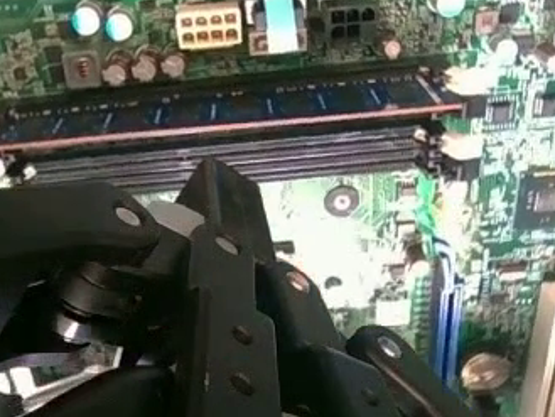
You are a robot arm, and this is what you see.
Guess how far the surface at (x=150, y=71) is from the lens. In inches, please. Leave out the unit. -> 7.6
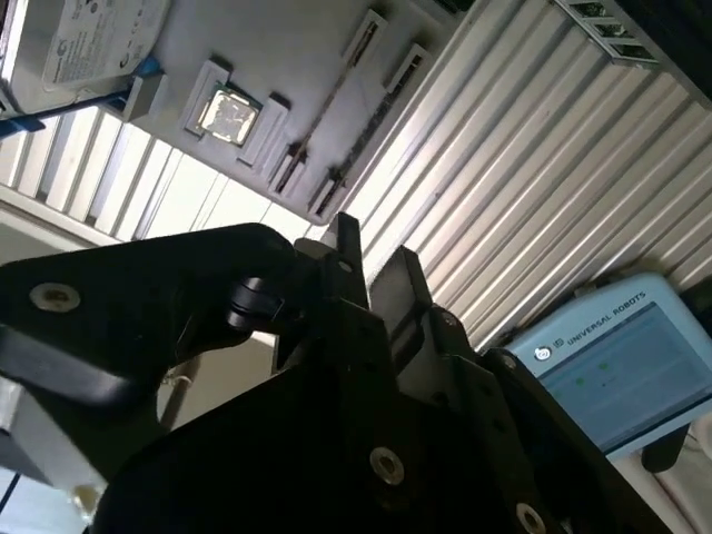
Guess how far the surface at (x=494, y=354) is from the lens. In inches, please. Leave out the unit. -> 4.5
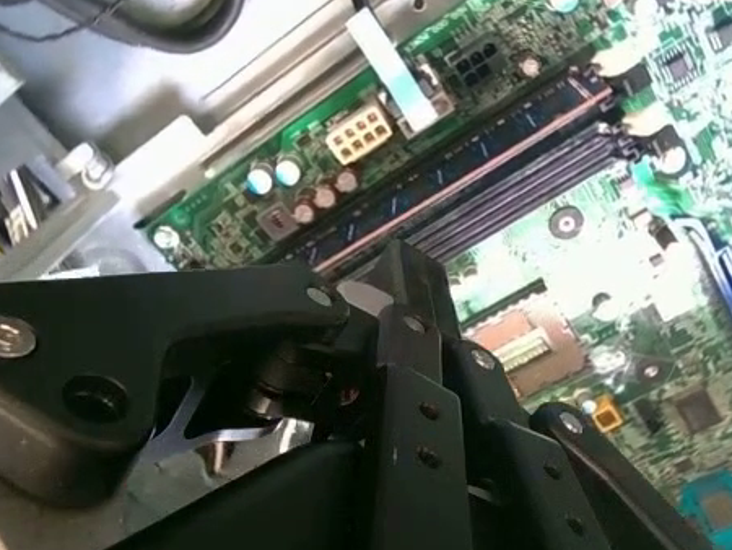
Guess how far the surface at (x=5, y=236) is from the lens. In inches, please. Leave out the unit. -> 8.0
